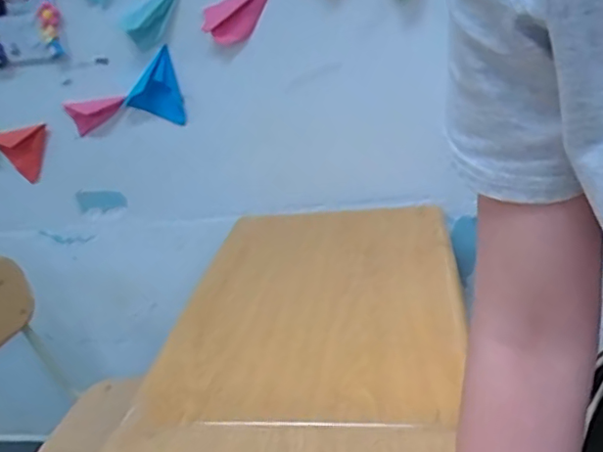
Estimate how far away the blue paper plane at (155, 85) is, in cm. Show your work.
Endpoints: (163, 44), (164, 119)
Actual span ≈ 16.0 cm
Span in the image = √((164 - 163)² + (119 - 44)²) = 75 px
Focal length ≈ 570 px
Depth = focal length · actual span / span in the image = 570 · 16.0 / 75 = 121.6 cm
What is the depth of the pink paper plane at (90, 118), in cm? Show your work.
Endpoints: (62, 106), (124, 99)
Actual span ≈ 14.7 cm
Span in the image = √((124 - 62)² + (106 - 99)²) = 62 px
Depth = focal length · actual span / span in the image = 570 · 14.7 / 62 = 135.1 cm
